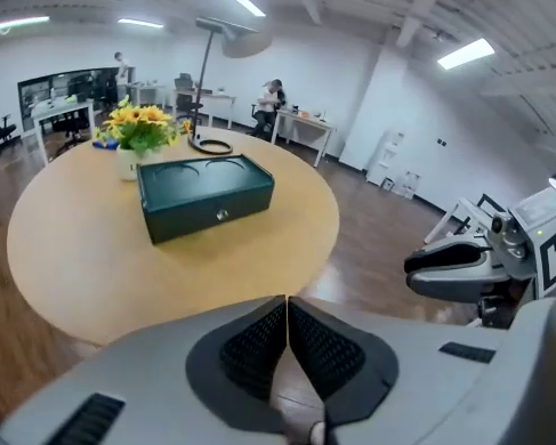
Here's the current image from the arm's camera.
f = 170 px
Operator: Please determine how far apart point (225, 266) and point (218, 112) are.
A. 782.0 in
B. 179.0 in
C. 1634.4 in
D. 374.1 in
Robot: B
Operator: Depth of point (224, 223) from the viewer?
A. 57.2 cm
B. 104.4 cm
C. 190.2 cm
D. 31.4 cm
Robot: D
